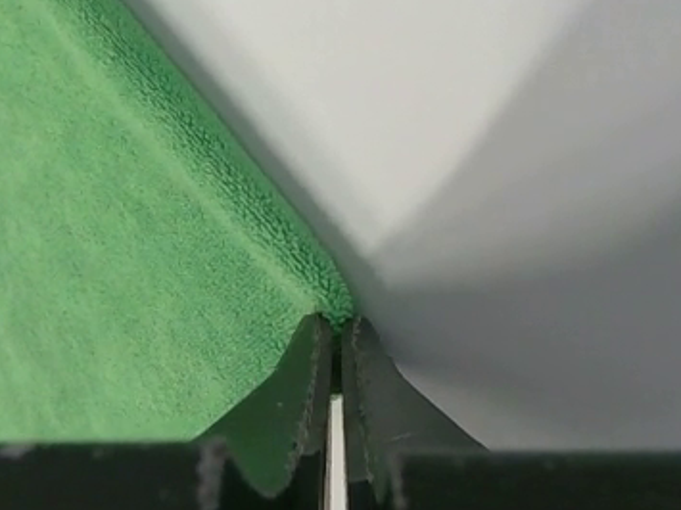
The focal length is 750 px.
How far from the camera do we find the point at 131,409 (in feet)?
0.764

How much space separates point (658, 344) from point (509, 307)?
0.093 ft

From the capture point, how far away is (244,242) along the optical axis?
183mm

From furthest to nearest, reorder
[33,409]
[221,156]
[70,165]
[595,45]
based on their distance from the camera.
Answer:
1. [33,409]
2. [70,165]
3. [221,156]
4. [595,45]

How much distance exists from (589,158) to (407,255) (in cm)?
4.5

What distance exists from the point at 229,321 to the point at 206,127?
4.9cm

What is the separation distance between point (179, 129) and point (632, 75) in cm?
10.8

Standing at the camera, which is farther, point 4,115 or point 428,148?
point 4,115

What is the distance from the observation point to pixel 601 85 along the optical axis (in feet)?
0.414

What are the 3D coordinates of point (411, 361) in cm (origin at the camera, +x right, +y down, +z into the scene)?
(1.5, 2.2, 16.7)

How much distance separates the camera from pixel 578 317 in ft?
0.460

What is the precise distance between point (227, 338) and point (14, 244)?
107 mm

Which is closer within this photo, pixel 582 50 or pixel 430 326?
pixel 582 50

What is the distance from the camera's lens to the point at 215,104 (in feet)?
0.607

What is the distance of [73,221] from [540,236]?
0.149 m

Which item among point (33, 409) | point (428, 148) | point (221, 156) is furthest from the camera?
point (33, 409)

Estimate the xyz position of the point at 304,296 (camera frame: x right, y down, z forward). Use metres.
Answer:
(-0.009, 0.008, 0.173)

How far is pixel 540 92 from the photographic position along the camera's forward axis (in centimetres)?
13.4

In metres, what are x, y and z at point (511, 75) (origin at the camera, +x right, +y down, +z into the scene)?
(0.030, -0.033, 0.136)

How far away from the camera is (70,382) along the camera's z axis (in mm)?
255

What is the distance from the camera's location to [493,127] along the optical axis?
141mm

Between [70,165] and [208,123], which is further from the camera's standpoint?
[70,165]

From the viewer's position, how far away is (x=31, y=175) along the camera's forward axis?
24.3 cm
